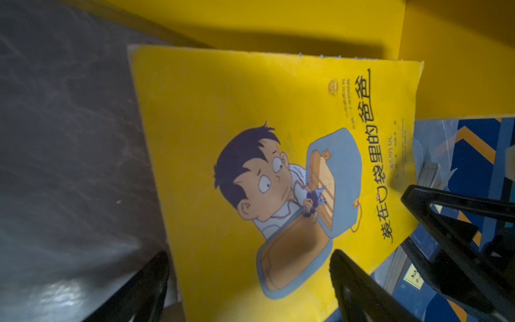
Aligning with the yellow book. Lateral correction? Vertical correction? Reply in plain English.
Needs 17 mm to the right and 44 mm up to point at the yellow book.
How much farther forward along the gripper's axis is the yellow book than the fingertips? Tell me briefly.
19 mm from the fingertips.
